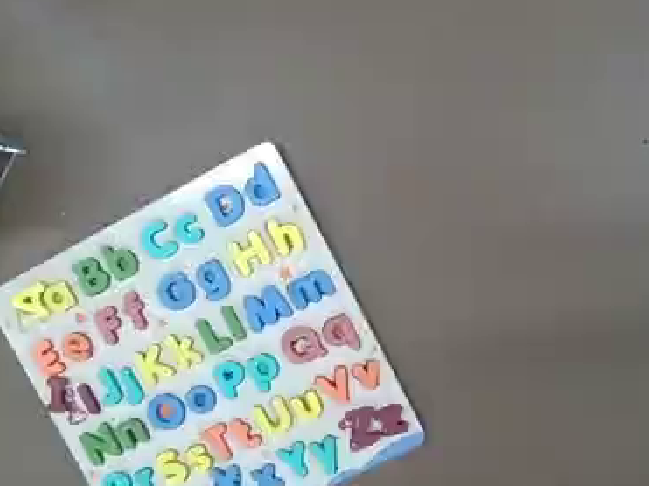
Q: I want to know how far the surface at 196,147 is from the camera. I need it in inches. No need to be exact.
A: 24 in
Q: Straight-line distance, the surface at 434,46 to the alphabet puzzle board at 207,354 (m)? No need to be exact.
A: 0.33 m
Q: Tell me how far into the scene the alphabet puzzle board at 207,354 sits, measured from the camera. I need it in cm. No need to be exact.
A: 61 cm
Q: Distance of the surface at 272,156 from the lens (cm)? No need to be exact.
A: 60 cm
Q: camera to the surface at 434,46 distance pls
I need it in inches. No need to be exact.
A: 23 in
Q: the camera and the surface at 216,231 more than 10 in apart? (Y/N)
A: Y
